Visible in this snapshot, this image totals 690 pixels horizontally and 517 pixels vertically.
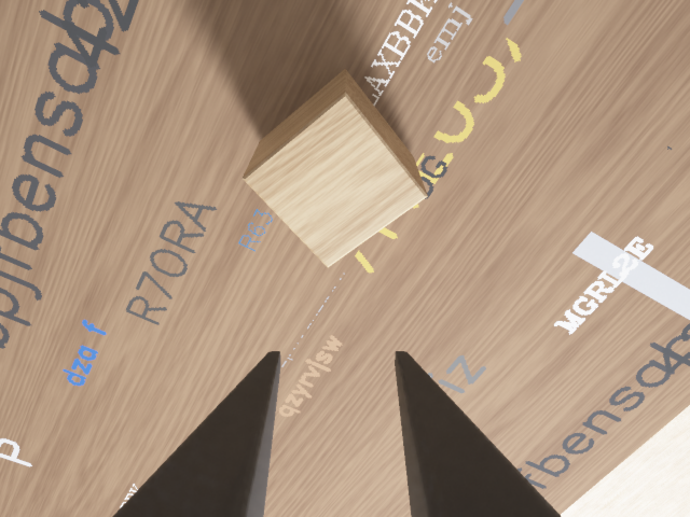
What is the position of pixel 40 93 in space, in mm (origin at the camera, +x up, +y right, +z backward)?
(74, -136, -239)

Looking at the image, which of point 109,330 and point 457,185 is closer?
point 457,185

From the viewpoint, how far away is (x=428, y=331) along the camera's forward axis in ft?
0.992

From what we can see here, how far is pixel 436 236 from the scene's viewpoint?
0.274m

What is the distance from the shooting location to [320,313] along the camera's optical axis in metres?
0.296

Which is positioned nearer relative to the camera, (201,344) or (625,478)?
(201,344)

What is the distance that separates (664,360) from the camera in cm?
31.3

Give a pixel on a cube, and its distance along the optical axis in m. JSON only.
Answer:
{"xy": [335, 170], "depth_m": 0.203}

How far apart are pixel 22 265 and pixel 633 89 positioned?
1.019 feet

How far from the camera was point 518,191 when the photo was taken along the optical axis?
0.262 meters

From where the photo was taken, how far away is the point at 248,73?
235 millimetres

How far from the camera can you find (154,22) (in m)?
0.225

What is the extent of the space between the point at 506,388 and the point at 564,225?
0.109m

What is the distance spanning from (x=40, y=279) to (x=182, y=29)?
15.4 cm

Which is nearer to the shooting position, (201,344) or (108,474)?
(201,344)

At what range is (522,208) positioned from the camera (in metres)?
0.266

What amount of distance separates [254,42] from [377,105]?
0.059 meters

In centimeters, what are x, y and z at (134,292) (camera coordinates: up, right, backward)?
(-1.8, -11.4, -28.9)
